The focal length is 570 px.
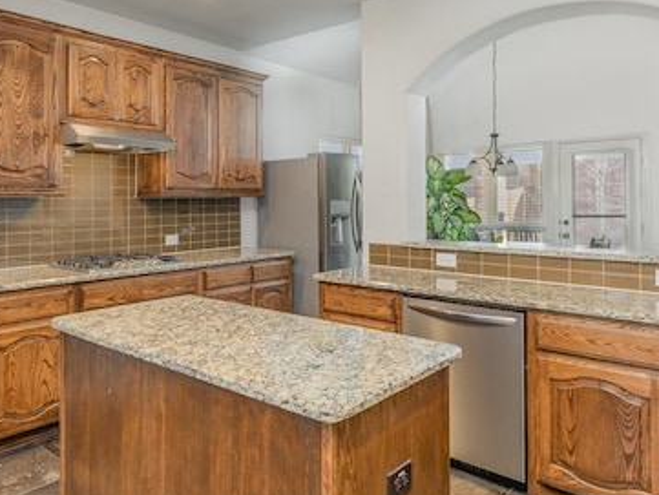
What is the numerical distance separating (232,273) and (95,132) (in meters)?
1.44

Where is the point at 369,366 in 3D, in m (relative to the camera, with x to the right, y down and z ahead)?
(0.09, 0.30, 1.49)

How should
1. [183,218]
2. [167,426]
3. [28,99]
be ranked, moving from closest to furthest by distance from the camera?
[167,426] → [28,99] → [183,218]

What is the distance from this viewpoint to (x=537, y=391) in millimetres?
2661

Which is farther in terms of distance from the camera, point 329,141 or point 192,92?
point 329,141

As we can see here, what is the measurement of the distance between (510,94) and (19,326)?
19.1 feet

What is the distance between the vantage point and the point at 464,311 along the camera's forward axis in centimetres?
280

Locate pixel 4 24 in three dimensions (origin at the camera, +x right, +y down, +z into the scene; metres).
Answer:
(-1.81, -1.24, 2.87)

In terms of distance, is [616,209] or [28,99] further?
[616,209]

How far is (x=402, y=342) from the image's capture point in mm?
1731

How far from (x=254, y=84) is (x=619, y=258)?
297 centimetres

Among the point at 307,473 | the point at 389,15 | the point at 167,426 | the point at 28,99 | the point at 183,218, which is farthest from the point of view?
the point at 183,218

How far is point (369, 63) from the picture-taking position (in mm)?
3717

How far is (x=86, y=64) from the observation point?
131 inches

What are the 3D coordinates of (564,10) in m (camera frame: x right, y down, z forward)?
(1.24, -1.28, 3.16)

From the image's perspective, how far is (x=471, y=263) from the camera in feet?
11.2

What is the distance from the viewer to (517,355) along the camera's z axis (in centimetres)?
268

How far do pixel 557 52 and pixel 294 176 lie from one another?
355 cm

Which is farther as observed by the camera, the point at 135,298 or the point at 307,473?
the point at 135,298

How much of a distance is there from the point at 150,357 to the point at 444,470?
0.87 meters

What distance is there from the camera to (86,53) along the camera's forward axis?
10.9 ft

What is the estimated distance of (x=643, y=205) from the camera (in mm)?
6024

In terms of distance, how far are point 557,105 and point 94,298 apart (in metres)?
5.39
